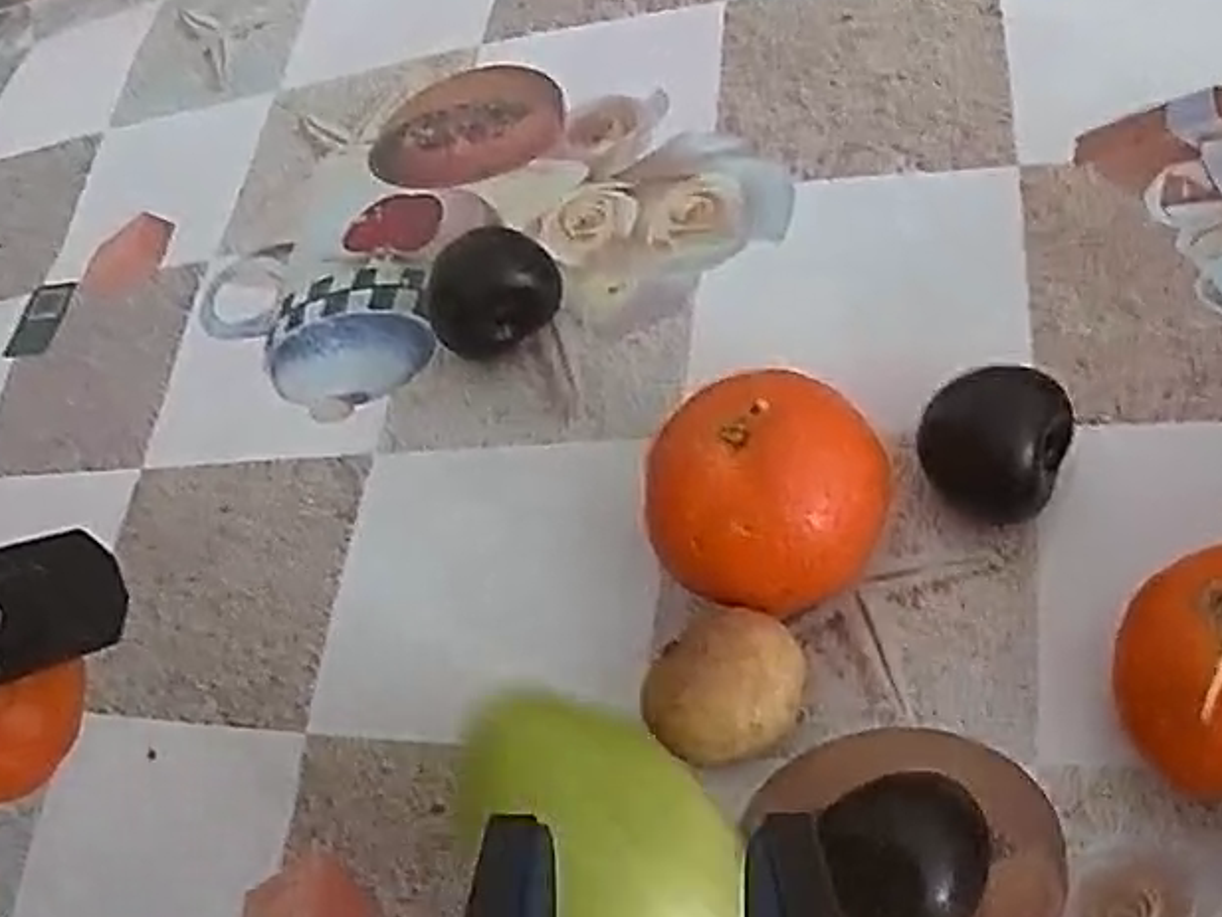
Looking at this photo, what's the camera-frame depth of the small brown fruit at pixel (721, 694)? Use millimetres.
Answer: 181
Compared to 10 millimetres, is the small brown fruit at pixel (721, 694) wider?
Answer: yes
